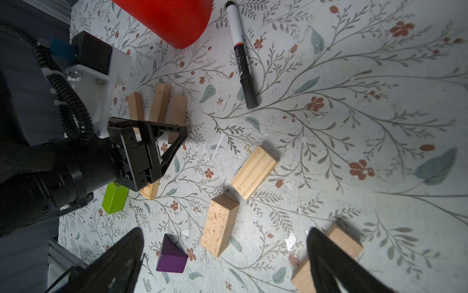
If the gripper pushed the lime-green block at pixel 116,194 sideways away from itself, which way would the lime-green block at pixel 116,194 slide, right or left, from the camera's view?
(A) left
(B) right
(A) left
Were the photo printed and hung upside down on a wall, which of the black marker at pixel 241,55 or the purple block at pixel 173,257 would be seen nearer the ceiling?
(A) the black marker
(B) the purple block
(B) the purple block
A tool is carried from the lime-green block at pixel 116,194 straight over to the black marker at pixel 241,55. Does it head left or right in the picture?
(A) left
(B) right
(B) right
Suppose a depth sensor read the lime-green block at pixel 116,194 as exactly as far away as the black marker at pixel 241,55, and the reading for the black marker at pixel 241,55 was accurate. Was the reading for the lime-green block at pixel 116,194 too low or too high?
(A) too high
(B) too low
(B) too low
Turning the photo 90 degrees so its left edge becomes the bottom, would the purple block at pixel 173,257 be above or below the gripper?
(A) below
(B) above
(A) below
